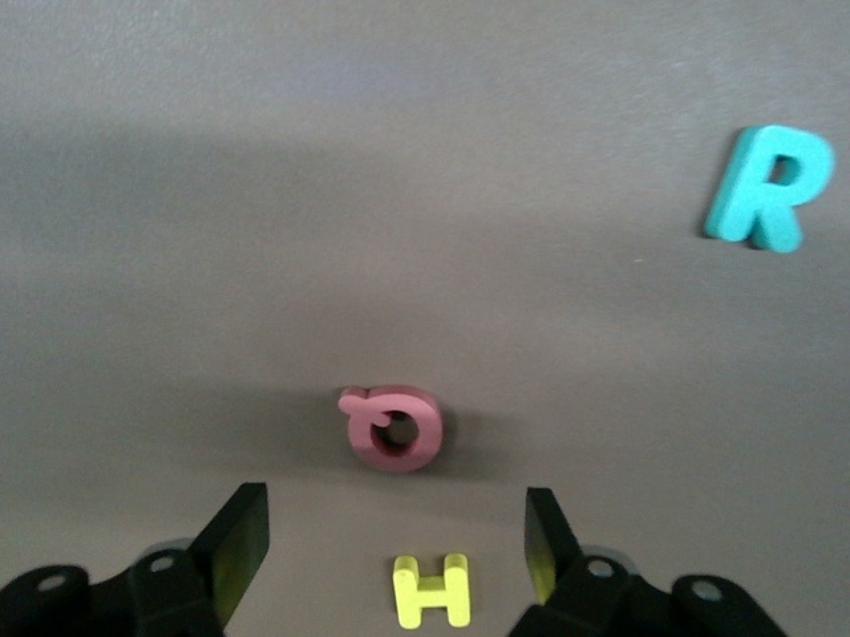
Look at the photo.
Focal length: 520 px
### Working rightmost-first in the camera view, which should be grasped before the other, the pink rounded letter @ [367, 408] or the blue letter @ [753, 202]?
the blue letter

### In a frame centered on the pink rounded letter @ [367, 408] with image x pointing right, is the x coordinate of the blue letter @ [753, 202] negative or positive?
positive

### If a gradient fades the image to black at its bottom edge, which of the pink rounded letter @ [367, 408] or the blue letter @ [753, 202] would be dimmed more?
the pink rounded letter

